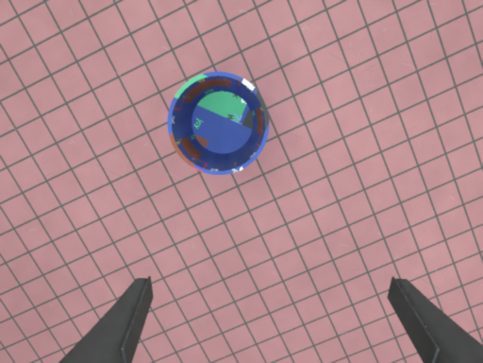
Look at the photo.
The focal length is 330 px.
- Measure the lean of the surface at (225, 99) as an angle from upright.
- 90 deg.
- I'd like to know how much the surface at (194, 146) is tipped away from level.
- 79 deg.
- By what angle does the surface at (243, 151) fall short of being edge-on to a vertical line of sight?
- 11 deg.
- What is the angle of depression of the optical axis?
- 79 deg.
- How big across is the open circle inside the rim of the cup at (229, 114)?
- 4.8 centimeters.
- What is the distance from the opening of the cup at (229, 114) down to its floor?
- 3.5 centimeters.
